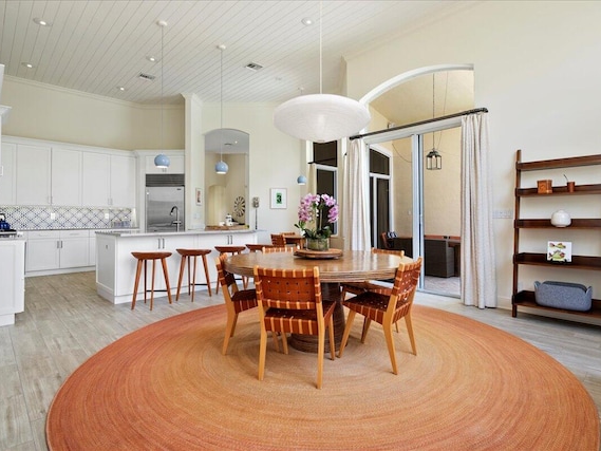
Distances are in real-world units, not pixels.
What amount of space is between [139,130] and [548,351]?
29.6 feet

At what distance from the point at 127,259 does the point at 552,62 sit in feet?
18.8

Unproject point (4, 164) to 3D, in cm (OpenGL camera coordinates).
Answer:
(-566, 118, -659)

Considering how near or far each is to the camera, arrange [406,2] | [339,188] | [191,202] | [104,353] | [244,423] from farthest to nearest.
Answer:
[191,202], [339,188], [406,2], [104,353], [244,423]

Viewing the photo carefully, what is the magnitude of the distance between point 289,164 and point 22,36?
5258mm

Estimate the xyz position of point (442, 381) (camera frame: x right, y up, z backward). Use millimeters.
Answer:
(953, -1051, -2259)

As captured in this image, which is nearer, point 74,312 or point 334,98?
point 334,98

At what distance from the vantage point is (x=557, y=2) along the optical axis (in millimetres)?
3741

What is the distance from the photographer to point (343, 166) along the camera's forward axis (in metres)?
6.22

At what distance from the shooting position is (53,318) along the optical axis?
386 centimetres

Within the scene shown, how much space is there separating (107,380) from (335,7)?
493 centimetres

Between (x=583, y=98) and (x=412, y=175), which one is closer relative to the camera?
(x=583, y=98)

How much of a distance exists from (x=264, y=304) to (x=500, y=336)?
235 centimetres

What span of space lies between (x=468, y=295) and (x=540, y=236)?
111 cm

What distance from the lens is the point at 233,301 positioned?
2.82 m

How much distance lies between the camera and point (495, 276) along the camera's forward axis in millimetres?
4284

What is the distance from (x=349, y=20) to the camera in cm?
488

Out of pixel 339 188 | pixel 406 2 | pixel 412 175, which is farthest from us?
pixel 339 188

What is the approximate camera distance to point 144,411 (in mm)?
1932

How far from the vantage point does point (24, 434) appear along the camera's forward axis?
69.5 inches

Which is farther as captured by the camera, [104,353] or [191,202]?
[191,202]

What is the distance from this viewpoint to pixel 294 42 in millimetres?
5533

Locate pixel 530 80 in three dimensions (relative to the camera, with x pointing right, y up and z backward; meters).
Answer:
(2.72, 1.71, -3.95)
